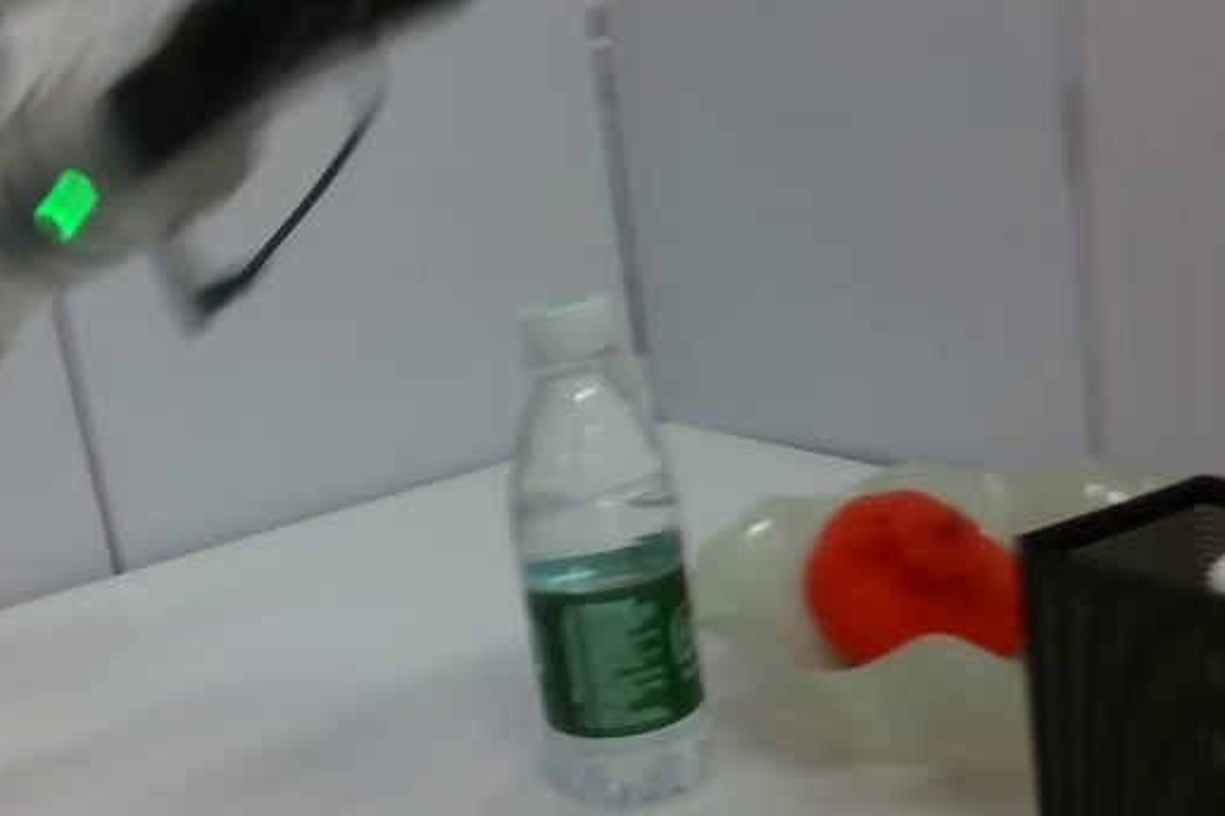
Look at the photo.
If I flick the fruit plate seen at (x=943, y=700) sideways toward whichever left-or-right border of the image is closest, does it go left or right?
right
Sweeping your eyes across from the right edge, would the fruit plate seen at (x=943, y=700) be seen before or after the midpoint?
before
